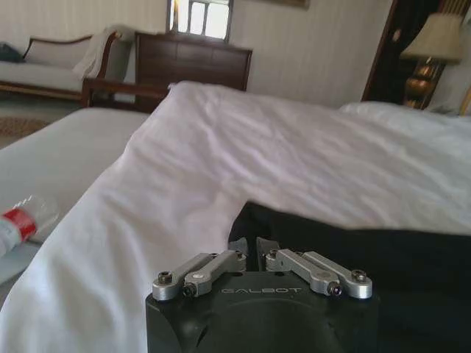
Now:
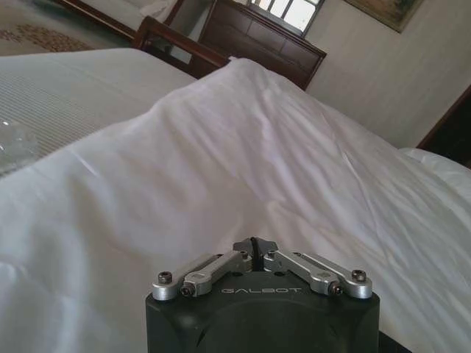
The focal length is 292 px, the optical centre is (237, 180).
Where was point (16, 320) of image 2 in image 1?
[115, 247]
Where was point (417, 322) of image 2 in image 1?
[326, 212]
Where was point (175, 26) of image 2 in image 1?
[110, 74]
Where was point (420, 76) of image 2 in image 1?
[339, 39]
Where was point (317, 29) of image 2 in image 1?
[237, 31]
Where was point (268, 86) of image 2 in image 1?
[207, 100]
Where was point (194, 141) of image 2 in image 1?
[162, 160]
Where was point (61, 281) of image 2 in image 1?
[124, 234]
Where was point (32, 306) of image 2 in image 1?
[118, 243]
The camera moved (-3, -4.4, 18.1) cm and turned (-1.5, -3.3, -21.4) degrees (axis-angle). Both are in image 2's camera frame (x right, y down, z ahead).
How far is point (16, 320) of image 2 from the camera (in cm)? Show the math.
Same point in image 1: (115, 247)
Lens distortion: small
Corrected for the turn = (115, 247) rotated by (1.5, 3.3, 21.4) degrees = (120, 193)
Shift in y = 193 - 320 = -127 px
Pixels from centre = 193 - 180 = 13 px
Depth = (focal length * move down - pixels from centre * move ahead) / shift = (292 * (-4.4) - 13 * 18.1) / (-127) = (-1284.8 - 235.3) / (-127) = -1520.1 / (-127) = 12.0 cm
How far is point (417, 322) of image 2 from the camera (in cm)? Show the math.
Same point in image 1: (326, 212)
Lens distortion: small
Corrected for the turn = (326, 212) rotated by (1.5, 3.3, 21.4) degrees = (327, 239)
Shift in x = 327 - 417 = -90 px
Pixels from centre = 327 - 237 = 90 px
Depth = (focal length * move right - pixels from centre * move ahead) / shift = (292 * (-3) - 90 * 18.1) / (-90) = (-876 - 1629) / (-90) = -2505 / (-90) = 27.8 cm
